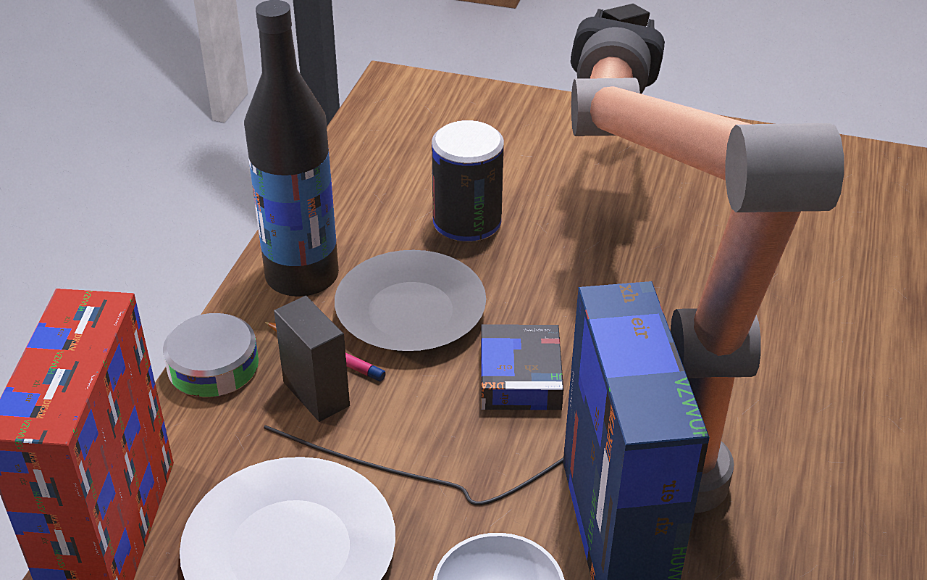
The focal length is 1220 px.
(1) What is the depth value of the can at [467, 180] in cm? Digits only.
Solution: 123.6
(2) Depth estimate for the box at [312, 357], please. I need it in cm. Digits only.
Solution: 104.6
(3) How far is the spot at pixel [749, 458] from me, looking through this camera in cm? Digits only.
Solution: 107.0
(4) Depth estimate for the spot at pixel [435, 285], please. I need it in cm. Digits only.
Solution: 123.4
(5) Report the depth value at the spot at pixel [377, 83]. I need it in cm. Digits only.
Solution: 153.1
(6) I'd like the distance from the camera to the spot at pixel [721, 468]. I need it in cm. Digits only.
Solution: 101.5
